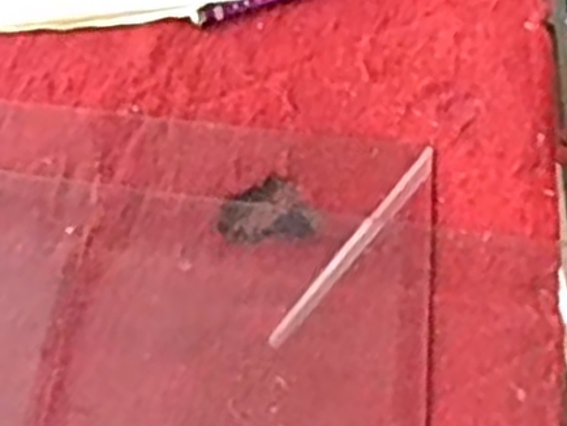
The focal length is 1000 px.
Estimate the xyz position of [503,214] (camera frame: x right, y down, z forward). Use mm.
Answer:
(162, 1, 746)

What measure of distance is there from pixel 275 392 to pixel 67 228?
0.644 feet

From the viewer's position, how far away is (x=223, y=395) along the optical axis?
0.650 m

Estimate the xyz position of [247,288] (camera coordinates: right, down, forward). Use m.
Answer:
(-0.026, 0.053, 0.696)

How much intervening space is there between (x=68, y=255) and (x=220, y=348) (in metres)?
0.131

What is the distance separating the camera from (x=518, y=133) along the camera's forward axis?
2.601 feet

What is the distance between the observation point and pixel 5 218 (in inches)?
28.48

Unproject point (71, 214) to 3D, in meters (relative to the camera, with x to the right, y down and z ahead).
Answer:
(-0.156, 0.001, 0.727)

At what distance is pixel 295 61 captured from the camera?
2.725 ft

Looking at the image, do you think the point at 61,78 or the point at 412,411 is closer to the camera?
the point at 412,411

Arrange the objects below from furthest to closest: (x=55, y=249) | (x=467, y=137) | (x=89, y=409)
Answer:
(x=467, y=137) > (x=55, y=249) > (x=89, y=409)

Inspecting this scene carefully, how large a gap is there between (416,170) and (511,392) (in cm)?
18.8

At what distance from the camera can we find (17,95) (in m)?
0.801

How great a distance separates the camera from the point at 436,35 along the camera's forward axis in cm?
84.7

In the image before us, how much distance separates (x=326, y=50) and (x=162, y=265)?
0.251m

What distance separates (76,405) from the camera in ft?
2.109

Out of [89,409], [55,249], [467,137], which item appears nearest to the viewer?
[89,409]

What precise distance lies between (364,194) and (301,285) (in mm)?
95

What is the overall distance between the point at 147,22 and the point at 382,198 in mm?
263

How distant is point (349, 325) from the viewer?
683 mm

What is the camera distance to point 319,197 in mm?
746

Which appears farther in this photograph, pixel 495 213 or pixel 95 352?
pixel 495 213
